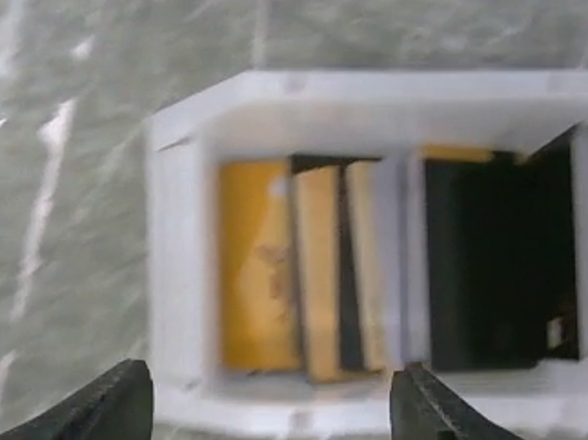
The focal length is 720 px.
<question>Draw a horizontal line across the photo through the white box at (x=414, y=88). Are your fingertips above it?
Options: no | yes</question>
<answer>no</answer>
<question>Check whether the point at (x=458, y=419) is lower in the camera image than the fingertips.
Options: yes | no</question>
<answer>yes</answer>
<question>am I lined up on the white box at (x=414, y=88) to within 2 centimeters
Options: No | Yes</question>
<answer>No</answer>
